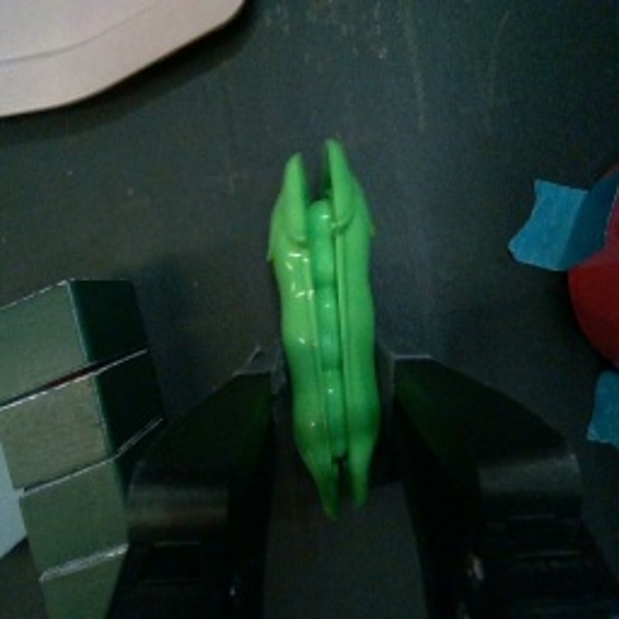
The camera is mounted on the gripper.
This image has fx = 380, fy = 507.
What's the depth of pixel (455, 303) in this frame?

In camera coordinates, pixel (455, 303) has a depth of 15.2 cm.

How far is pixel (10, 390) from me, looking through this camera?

Pixel (10, 390) sits 11.9 cm from the camera.

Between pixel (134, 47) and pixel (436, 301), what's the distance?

As the crow flies, pixel (134, 47) to pixel (436, 301) is 13.8 cm.

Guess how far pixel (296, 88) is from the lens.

From where the picture was taken, pixel (296, 88) is about 15.1 cm away.

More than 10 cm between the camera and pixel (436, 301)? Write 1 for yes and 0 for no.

1

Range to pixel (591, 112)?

The distance between the camera and pixel (591, 112) comes out to 14.8 cm.

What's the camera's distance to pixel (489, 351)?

The z-distance from the camera to pixel (489, 351) is 15.2 cm.

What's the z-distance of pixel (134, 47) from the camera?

The photo places pixel (134, 47) at a depth of 14.3 cm.

